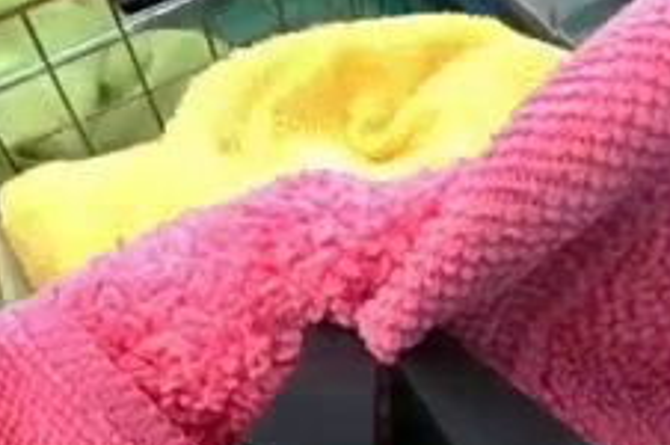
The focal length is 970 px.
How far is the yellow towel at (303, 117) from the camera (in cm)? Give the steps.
Real size ≈ 17.1 cm
Endpoints: (1, 209), (549, 44)
Apparent size = √((549 - 1)² + (209 - 44)²) = 572 px
Depth = focal length · real size / apparent size = 970 · 17.1 / 572 = 29.0 cm
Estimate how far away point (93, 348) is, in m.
0.108
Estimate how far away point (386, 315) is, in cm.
9.7
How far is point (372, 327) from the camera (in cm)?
9.8
